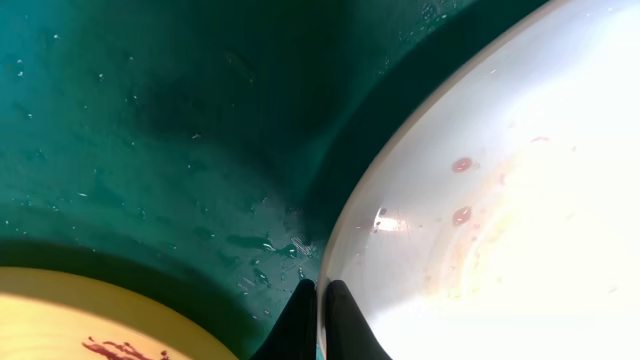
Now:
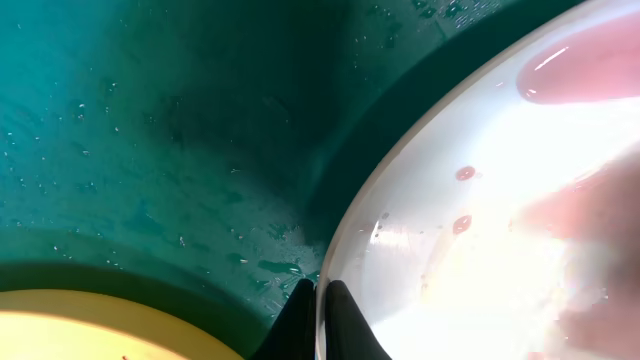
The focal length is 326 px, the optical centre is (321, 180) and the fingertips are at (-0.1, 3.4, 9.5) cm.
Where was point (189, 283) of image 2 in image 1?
[153, 259]
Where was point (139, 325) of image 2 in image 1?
[110, 306]
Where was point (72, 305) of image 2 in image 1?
[36, 284]
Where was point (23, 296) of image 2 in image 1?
out of view
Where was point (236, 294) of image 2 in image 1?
[204, 271]
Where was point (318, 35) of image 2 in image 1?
out of view
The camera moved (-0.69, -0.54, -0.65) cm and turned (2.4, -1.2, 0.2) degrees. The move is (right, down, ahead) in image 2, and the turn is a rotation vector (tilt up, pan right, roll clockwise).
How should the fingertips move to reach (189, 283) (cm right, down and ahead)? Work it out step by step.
Same point in image 1: (153, 259)
Lens distortion: small
With the camera's turn undone = (153, 259) rotated by (-2.4, 1.2, -0.2) degrees = (160, 273)
Shift in x = 160 - 189 = -29 px
Pixels from centre = 160 - 321 = -161 px
Depth = (focal length * move right - pixels from centre * move ahead) / shift = (326 * (-0.69) - (-161) * (-0.65)) / (-29) = (-224.94 - 104.65) / (-29) = -329.59 / (-29) = 11.4 cm
Right of the camera = (x - centre x) * depth / focal length = (189 - 321) * 11.4 / 326 = -4.6 cm
Down from the camera = (y - centre y) * depth / focal length = (283 - 180) * 11.4 / 326 = 3.6 cm
From the fingertips = (right, down, depth) - fingertips = (-4.6, 3.6, 11.4) - (-0.1, 3.4, 9.5) = (-4.5, 0.2, 1.9) cm
Is that point where the fingertips would close? no
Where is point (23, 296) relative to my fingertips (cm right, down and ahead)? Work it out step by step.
Same point in image 1: out of view, so can't triangulate
Estimated depth ~ 11.3 cm
Right of the camera ~ -10.5 cm
Down from the camera ~ 4.1 cm
From the fingertips = (right, down, depth) - fingertips = (-10.5, 4.1, 11.3) - (-0.1, 3.4, 9.5) = (-10.4, 0.7, 1.8) cm
Is that point where the fingertips would close? no
